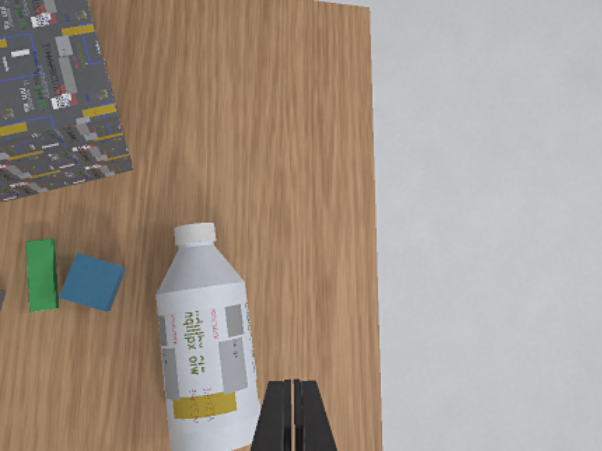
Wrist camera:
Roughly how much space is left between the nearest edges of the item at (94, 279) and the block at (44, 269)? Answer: Roughly 0.6 centimeters.
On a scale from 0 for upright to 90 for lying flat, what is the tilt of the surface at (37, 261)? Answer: Roughly 90 deg.
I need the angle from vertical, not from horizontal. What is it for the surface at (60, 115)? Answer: Roughly 90 deg.
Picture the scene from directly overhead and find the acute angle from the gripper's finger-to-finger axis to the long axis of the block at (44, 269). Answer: Roughly 82 deg.
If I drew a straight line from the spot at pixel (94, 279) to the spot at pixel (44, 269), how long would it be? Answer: Roughly 4.4 centimeters.
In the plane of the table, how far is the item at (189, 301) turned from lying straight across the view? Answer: Roughly 81 deg.
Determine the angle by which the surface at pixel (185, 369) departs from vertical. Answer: Roughly 57 deg.
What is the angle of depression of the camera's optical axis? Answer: Roughly 75 deg.
